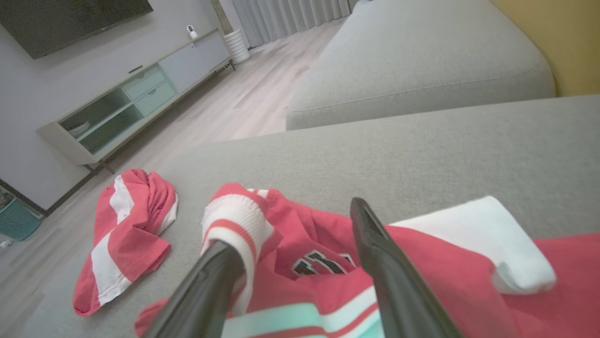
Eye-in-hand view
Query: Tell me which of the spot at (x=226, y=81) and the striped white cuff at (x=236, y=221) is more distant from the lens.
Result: spot at (x=226, y=81)
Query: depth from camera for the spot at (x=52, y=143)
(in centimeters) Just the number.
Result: 163.5
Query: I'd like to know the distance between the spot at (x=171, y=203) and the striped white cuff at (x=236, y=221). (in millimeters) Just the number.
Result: 313
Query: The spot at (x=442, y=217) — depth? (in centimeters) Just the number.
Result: 16.2
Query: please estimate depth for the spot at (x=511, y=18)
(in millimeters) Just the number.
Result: 576
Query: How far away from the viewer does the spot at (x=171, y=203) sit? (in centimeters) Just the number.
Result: 35.0
